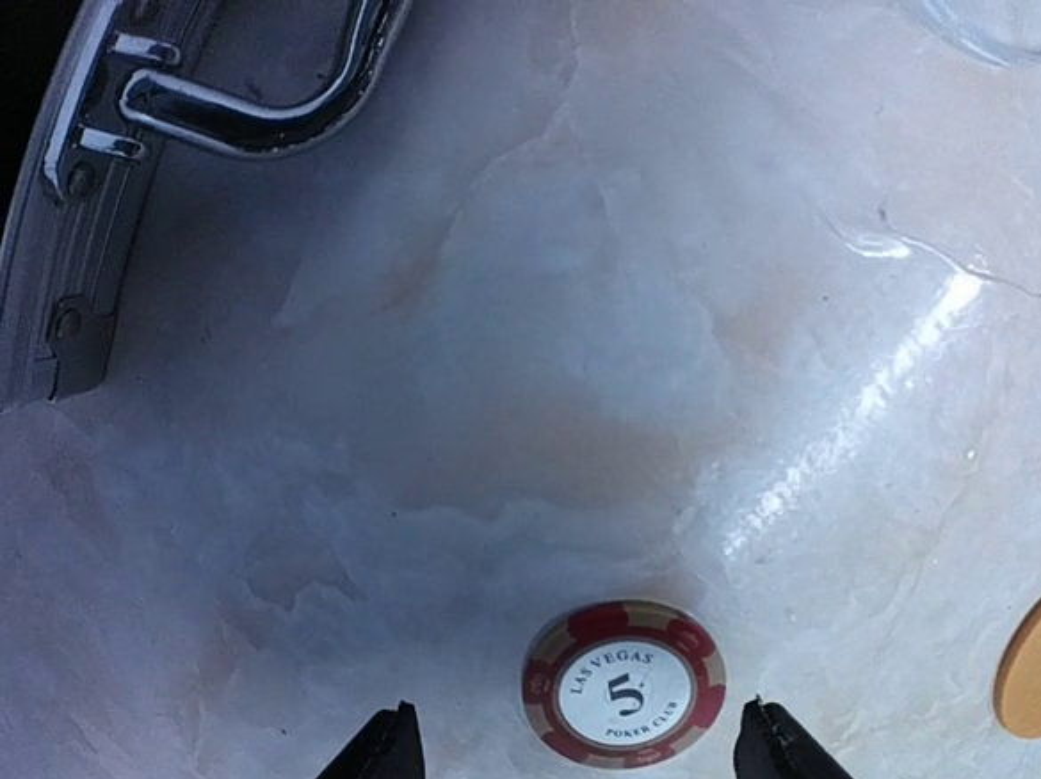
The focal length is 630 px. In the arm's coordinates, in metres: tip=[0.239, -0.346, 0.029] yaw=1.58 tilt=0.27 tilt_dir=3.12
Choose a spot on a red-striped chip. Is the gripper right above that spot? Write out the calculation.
Red-striped chip: pixel (623, 680)
Where the gripper would land: (577, 677)
Offset right in the picture ≈ 0.008 m
Offset up in the picture ≈ -0.001 m
Picture right, in the arm's axes = (cos(yaw), sin(yaw)) = (cos(1.58), sin(1.58)) = (-0.009, 1.000)
Picture up, in the arm's axes = (-sin(yaw), cos(yaw)) = (-1.000, -0.009)
Move = offset right × picture right + offset up × picture up = 0.008 × (-0.009, 1.000) + (-0.001) × (-1.000, -0.009) = (0.001, 0.008) m
Target = tip + move = (0.239, -0.346) + (0.001, 0.008) = (0.240, -0.338) m
Length of the move = √(0.001² + 0.008²) = 0.008 m
Lined up (within 0.02 m)? 0.008 < 0.02, so yes
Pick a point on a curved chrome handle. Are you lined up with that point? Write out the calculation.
Curved chrome handle: pixel (196, 114)
Where the gripper would land: (577, 677)
Offset right in the picture ≈ -0.053 m
Offset up in the picture ≈ 0.100 m
Picture right, in the arm's axes = (cos(yaw), sin(yaw)) = (cos(1.58), sin(1.58)) = (-0.009, 1.000)
Picture up, in the arm's axes = (-sin(yaw), cos(yaw)) = (-1.000, -0.009)
Move = offset right × picture right + offset up × picture up = -0.053 × (-0.009, 1.000) + 0.100 × (-1.000, -0.009) = (-0.100, -0.054) m
Target = tip + move = (0.239, -0.346) + (-0.100, -0.054) = (0.139, -0.400) m
Length of the move = √((-0.100)² + (-0.054)²) = 0.114 m
Lined up (within 0.02 m)? 0.114 ≥ 0.02, so no
